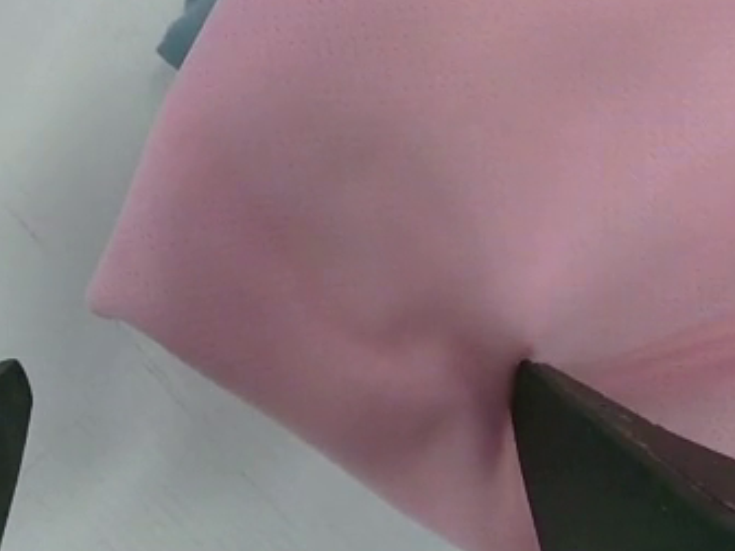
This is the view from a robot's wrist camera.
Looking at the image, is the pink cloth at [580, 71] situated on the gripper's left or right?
Right.
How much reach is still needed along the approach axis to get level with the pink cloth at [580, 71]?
0.023 meters.
